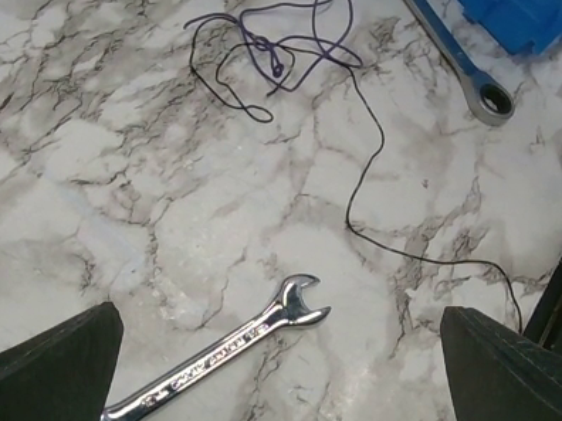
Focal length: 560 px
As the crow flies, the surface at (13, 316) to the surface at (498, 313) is 27 cm.
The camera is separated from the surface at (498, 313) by 34 cm.
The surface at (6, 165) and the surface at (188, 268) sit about 10 cm from each other.
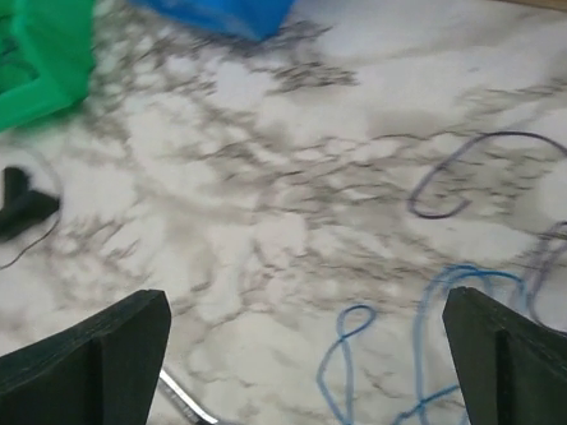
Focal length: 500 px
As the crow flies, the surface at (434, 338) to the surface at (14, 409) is 24 cm.
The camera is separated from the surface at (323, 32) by 38 cm.
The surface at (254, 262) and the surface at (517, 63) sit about 21 cm from each other.
